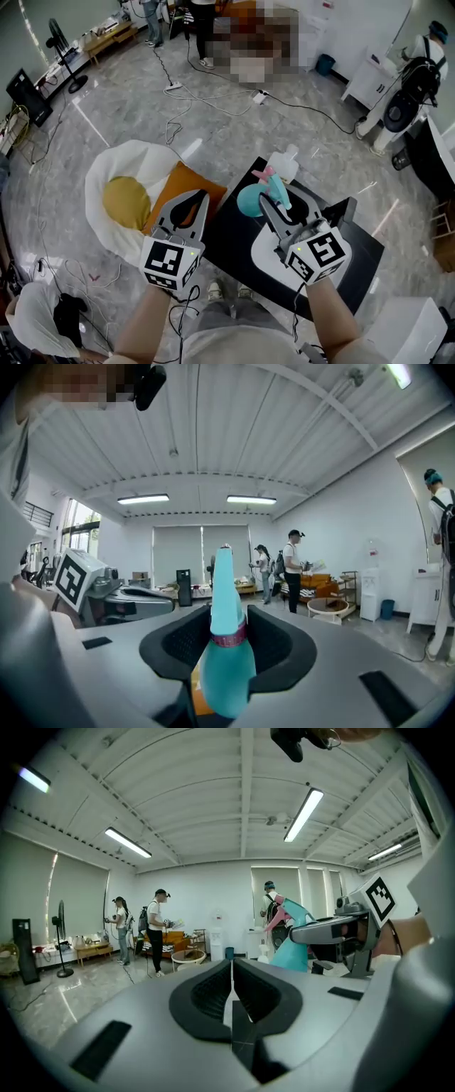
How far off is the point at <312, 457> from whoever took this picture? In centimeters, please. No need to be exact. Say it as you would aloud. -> one hundred fifty-one centimetres
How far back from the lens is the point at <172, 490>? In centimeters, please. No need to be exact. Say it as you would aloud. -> two hundred forty-four centimetres
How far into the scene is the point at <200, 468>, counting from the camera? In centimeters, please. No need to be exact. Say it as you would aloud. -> one hundred ninety centimetres
